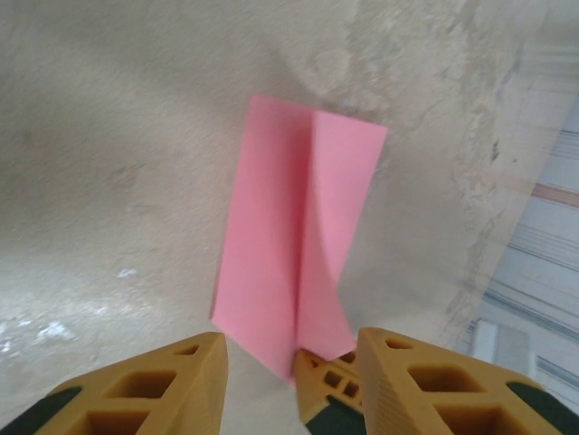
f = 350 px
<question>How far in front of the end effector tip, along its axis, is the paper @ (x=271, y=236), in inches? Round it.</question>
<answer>3 inches</answer>
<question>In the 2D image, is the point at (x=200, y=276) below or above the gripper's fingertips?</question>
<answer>above</answer>
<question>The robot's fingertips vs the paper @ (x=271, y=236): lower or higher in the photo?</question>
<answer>lower</answer>
